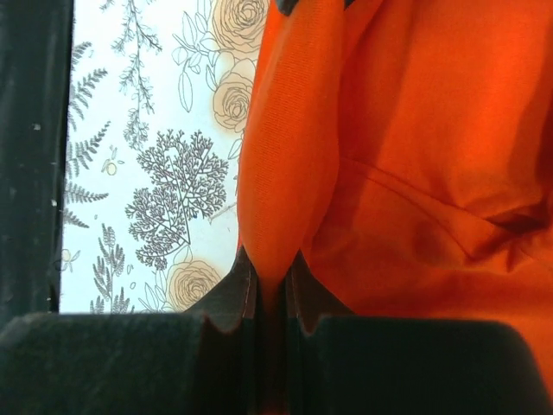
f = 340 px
gripper axis vs the orange t-shirt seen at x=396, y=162: inside 3.3 centimeters?
No.

what's the forward distance to the orange t-shirt from the fingertips along the gripper's axis
(in cm) Tell me briefly.
The orange t-shirt: 2.8 centimeters.

